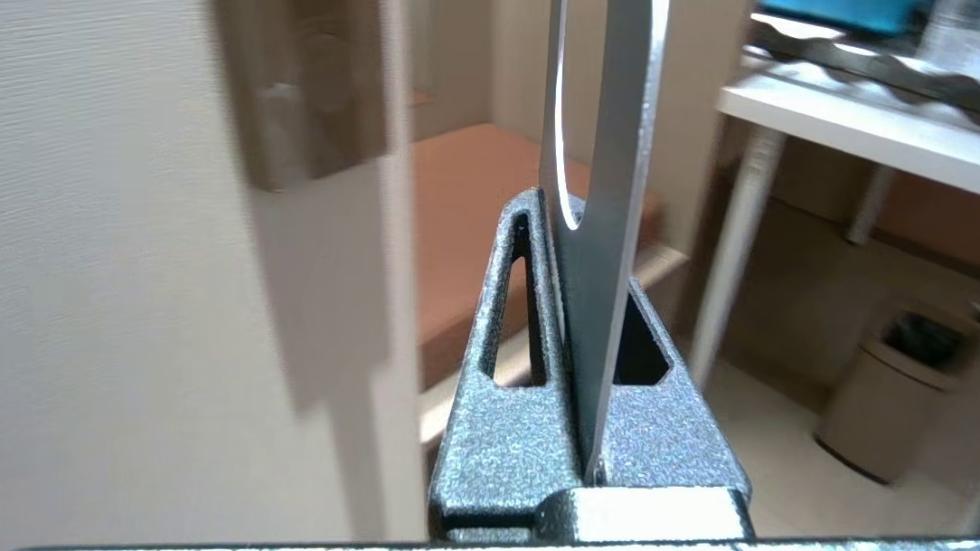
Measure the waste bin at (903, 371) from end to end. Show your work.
Physical size ≈ 34.0 cm
Endpoints: (847, 464), (941, 310)
Size in the image = sqrt((941 - 847)^2 + (464 - 310)^2) = 180 px
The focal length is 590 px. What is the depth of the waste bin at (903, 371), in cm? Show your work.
Depth = focal length * physical size / size in the image = 590 * 34.0 / 180 = 111.4 cm
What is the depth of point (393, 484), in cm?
47.5
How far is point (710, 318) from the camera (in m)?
1.029
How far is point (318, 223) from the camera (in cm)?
32.0
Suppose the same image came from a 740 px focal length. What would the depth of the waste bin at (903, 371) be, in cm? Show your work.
Depth = focal length * physical size / size in the image = 740 * 34.0 / 180 = 139.8 cm
